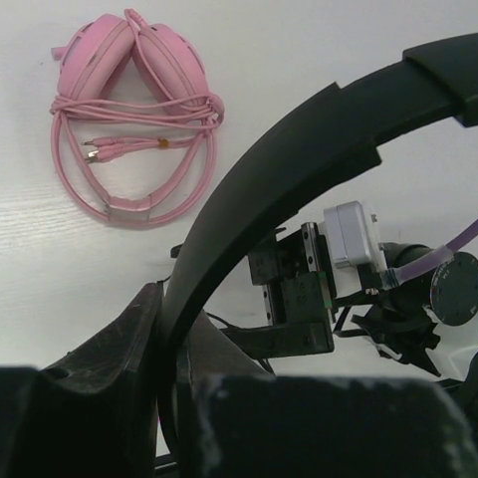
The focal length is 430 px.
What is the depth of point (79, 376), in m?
0.071
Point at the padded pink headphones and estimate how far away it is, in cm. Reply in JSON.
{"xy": [112, 40], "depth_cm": 40.4}
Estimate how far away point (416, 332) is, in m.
0.367
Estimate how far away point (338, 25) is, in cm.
57.4
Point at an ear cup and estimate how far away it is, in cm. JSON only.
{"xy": [170, 55], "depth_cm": 41.6}
